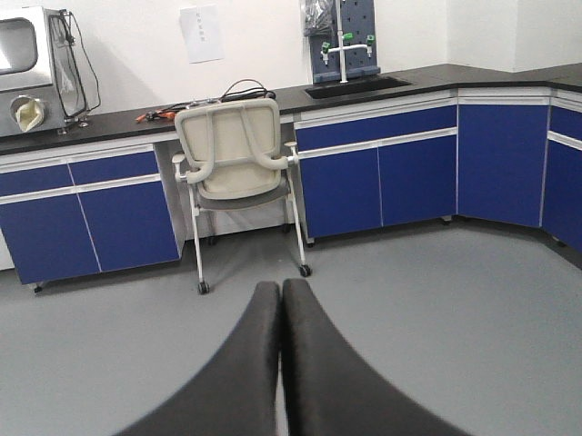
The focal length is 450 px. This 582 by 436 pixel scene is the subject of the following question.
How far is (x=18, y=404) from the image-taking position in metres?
1.549

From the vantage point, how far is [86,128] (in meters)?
2.197

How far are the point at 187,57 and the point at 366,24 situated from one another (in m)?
1.037

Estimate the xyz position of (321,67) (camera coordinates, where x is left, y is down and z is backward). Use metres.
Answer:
(-0.241, -0.774, -2.635)

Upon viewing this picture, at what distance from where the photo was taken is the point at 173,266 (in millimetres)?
2336

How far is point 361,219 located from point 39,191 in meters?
1.521

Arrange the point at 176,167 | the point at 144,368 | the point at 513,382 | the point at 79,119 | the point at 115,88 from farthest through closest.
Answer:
the point at 115,88
the point at 79,119
the point at 176,167
the point at 144,368
the point at 513,382

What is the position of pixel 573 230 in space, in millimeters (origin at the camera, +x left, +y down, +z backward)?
(-1198, 126, -1849)

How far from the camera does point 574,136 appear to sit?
1.743 m

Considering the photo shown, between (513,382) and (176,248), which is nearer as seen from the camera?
(513,382)

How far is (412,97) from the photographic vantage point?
2.076 metres

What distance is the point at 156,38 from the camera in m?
2.503

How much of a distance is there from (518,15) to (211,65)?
157.4cm

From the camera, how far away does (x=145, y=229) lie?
215.7 cm

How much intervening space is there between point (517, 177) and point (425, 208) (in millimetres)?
442

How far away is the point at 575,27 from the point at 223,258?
2.005 metres

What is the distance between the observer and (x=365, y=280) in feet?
6.452

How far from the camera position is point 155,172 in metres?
2.061

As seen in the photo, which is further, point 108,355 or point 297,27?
point 297,27

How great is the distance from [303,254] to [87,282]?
3.671ft

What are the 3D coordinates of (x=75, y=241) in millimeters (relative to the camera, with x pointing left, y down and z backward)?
(972, 198, -2140)

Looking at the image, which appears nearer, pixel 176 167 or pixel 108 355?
pixel 108 355

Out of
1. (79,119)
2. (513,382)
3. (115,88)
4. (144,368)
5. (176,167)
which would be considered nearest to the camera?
(513,382)
